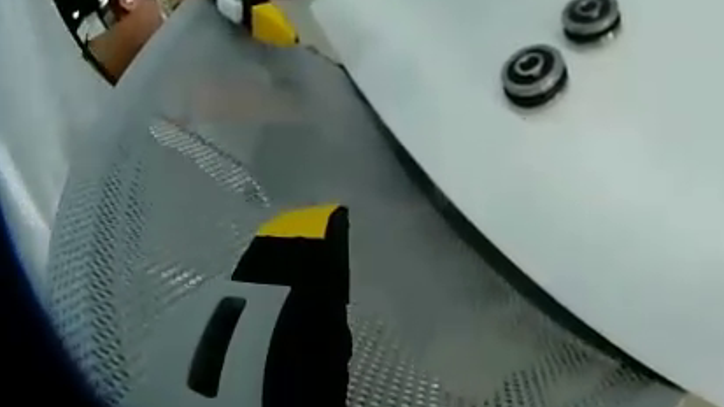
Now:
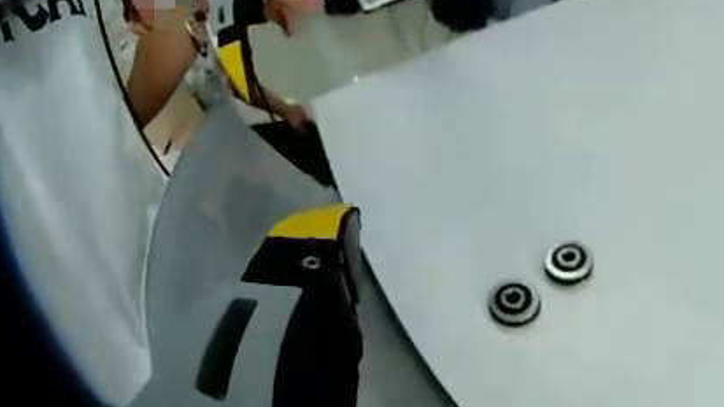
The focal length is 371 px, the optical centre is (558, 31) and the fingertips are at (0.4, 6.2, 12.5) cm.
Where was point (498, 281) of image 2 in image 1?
[512, 55]
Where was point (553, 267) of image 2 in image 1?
[572, 22]
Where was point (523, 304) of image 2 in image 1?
[542, 69]
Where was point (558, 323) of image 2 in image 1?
[584, 88]
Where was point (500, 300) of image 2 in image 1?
[515, 72]
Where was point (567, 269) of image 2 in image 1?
[588, 20]
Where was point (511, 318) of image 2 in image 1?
[529, 90]
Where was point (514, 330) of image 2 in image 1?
[534, 108]
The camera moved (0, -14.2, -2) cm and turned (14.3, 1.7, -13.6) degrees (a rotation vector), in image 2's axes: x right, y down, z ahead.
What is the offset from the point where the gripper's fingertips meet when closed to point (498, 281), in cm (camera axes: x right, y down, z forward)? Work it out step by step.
Same point in image 1: (512, 55)
Lens distortion: too large to triangulate
Depth ≈ 27.3 cm
Right of the camera ≈ -5.3 cm
Down from the camera ≈ 22.2 cm
Offset = (right, down, depth) − fingertips = (-5.3, 22.2, 27.3) − (0.4, 6.2, 12.5) = (-5.7, 16.0, 14.8) cm
Between the fingers? no
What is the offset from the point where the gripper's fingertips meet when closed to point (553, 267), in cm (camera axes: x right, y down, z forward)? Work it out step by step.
Same point in image 1: (572, 22)
Lens distortion: too large to triangulate
Depth ≈ 26.9 cm
Right of the camera ≈ -0.5 cm
Down from the camera ≈ 19.9 cm
Offset = (right, down, depth) − fingertips = (-0.5, 19.9, 26.9) − (0.4, 6.2, 12.5) = (-0.9, 13.7, 14.4) cm
Between the fingers? no
